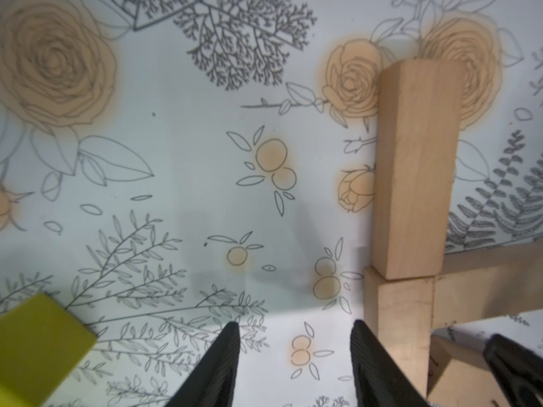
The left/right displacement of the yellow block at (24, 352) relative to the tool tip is 8.9 centimetres to the left.
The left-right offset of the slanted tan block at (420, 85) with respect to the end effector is 4.3 centimetres to the right.
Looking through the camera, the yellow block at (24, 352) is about 7.6 centimetres away.
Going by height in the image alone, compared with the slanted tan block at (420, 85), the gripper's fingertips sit lower.
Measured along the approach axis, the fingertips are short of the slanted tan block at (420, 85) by 2.3 centimetres.
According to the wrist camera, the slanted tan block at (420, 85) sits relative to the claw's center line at 8.6 centimetres up.
